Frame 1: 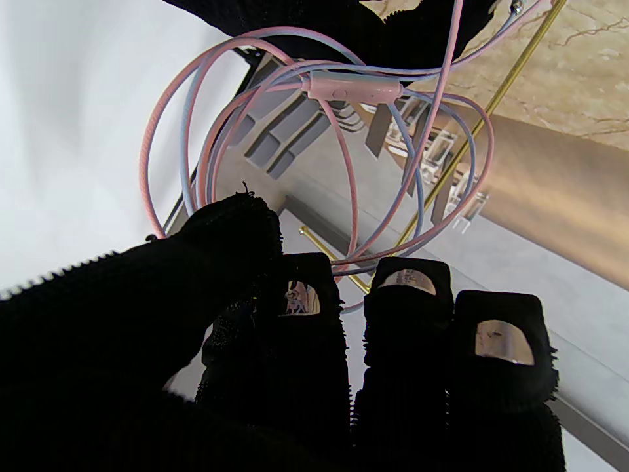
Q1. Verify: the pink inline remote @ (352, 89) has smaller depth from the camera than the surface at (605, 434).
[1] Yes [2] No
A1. 1

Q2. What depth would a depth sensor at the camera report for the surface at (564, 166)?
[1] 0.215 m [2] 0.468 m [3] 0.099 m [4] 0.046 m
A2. 2

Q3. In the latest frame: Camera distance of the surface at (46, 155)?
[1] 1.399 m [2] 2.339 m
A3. 1

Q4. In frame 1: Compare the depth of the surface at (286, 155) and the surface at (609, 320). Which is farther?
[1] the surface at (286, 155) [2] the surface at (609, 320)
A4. 1

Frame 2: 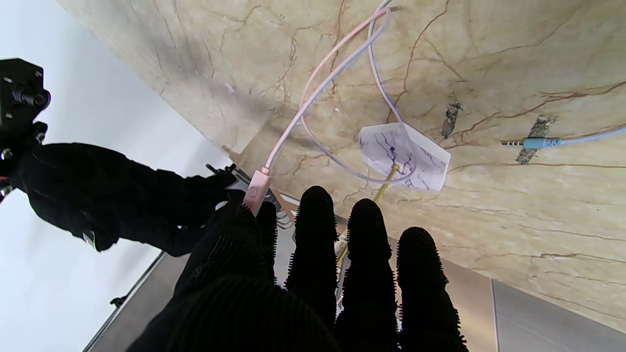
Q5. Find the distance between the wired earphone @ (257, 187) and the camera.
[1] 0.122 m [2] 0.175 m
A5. 1

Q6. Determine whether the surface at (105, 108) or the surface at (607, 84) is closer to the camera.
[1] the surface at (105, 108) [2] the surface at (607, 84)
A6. 2

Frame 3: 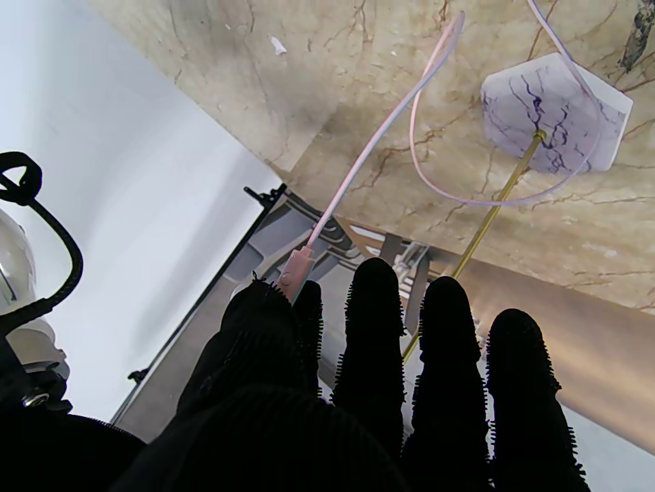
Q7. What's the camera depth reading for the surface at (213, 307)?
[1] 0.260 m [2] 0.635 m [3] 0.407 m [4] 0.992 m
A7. 4

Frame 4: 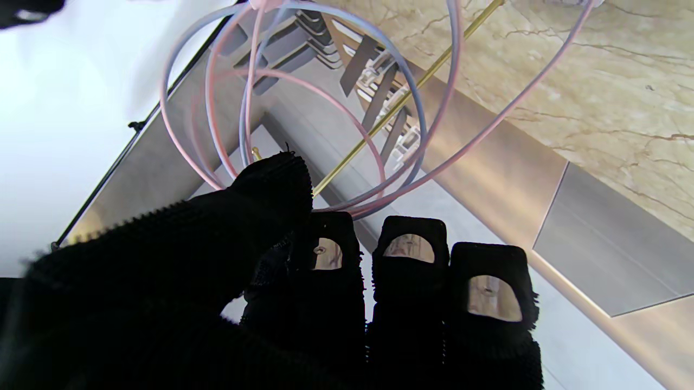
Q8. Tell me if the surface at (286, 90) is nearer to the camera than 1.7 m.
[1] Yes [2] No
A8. 1

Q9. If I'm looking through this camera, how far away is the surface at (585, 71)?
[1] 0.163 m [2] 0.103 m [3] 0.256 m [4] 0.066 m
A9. 3

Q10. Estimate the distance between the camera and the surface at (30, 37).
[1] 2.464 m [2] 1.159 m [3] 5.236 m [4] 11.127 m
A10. 2

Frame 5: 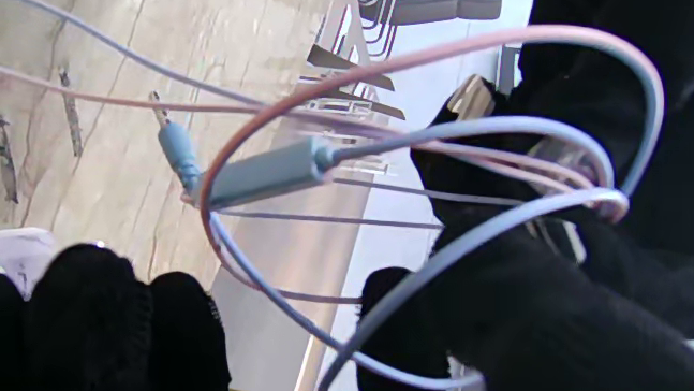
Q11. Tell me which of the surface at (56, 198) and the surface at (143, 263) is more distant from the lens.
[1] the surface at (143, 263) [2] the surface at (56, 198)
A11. 1

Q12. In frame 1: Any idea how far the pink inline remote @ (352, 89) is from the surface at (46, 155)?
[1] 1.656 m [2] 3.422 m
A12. 1

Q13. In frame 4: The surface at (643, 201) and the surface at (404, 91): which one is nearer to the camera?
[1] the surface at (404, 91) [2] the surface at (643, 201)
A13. 2

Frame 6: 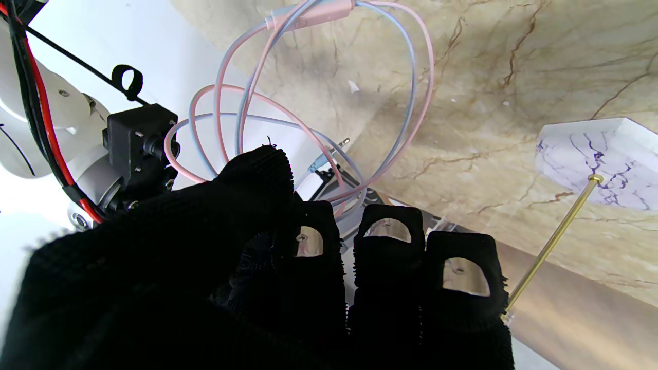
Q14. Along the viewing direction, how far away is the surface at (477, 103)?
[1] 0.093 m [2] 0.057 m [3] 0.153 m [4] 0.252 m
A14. 4

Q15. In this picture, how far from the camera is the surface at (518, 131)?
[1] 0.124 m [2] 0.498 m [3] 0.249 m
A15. 3

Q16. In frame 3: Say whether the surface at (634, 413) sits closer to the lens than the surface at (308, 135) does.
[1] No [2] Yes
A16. 2

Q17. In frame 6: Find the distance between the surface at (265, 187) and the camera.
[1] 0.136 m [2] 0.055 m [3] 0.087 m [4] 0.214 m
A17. 3

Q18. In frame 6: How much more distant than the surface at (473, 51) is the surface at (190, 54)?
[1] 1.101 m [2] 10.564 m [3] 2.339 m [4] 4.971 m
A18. 1

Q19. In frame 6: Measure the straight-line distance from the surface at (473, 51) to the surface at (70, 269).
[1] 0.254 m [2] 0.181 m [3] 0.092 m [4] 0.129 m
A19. 1

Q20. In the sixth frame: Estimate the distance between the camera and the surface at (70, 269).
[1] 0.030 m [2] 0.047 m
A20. 2

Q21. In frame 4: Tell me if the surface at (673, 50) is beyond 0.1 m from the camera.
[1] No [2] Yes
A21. 2

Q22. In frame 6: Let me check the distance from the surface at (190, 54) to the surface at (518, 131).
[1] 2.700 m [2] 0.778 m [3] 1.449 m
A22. 3

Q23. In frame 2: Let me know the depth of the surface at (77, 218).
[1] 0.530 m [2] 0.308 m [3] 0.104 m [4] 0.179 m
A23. 4

